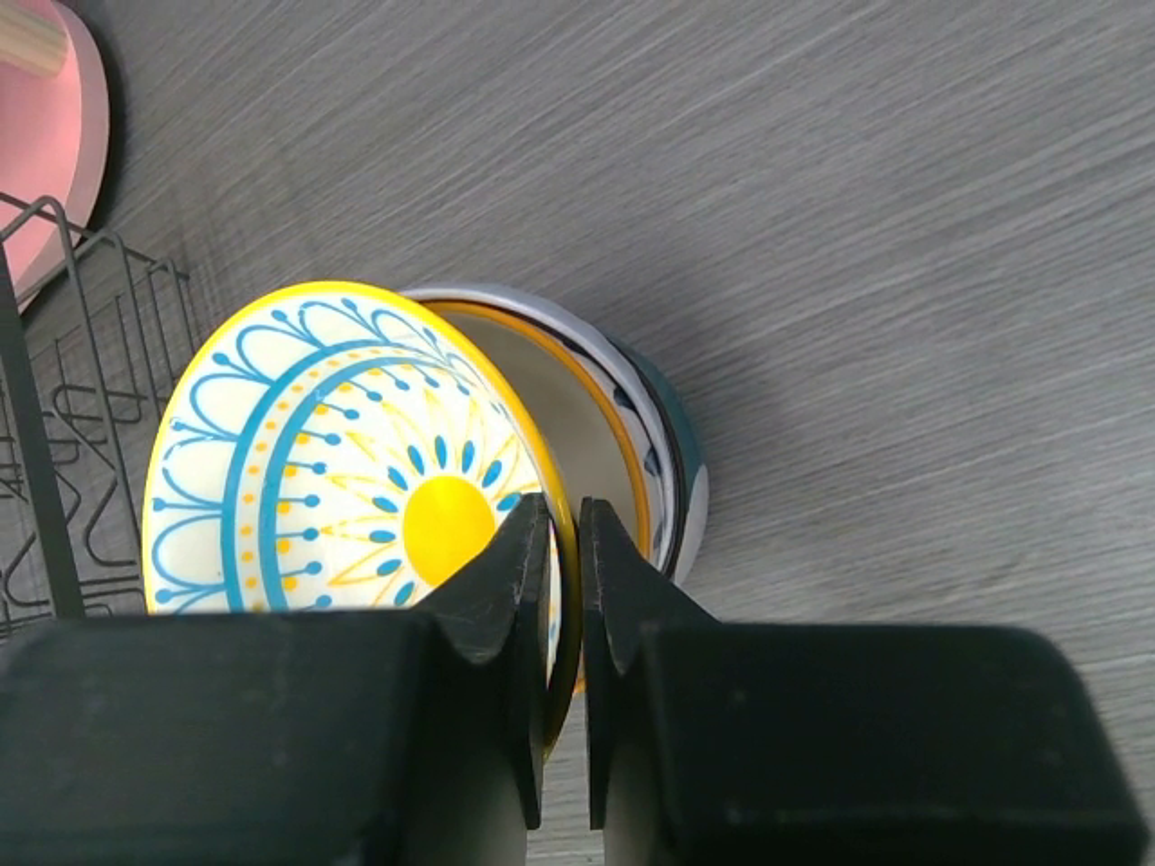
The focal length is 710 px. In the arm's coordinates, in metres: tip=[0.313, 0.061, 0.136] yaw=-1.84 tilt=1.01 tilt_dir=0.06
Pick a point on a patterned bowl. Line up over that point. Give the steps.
Patterned bowl: pixel (338, 428)
Going straight down, the gripper lands at: (696, 501)
Gap right in the picture ≈ -0.073 m
Gap up in the picture ≈ 0.020 m
Picture right, in the arm's axes = (cos(yaw), sin(yaw)) = (cos(-1.84), sin(-1.84)) = (-0.266, -0.964)
Picture up, in the arm's axes = (-sin(yaw), cos(yaw)) = (0.964, -0.266)
Move = gap right × picture right + gap up × picture up = -0.073 × (-0.266, -0.964) + 0.020 × (0.964, -0.266) = (0.039, 0.065) m
Target = tip + move = (0.313, 0.061) + (0.039, 0.065) = (0.352, 0.126) m
Length of the move = √(0.039² + 0.065²) = 0.076 m
Already lined up (within 0.02 m)? 0.076 ≥ 0.02, so no
